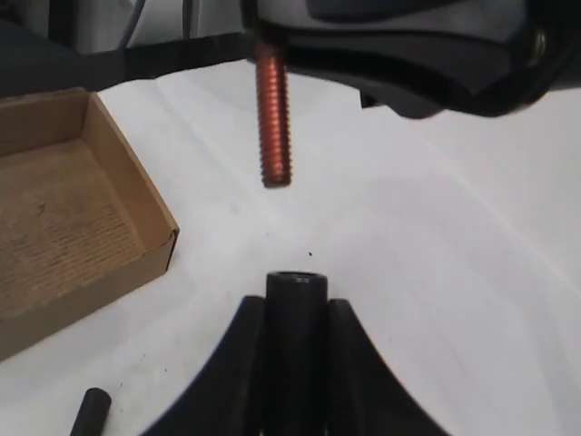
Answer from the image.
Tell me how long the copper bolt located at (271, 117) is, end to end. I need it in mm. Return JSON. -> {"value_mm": 35}
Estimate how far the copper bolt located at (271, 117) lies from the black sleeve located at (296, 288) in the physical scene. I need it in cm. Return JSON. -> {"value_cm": 4.3}
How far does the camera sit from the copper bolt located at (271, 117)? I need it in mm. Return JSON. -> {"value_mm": 108}
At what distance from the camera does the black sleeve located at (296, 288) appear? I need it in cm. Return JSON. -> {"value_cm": 11.3}
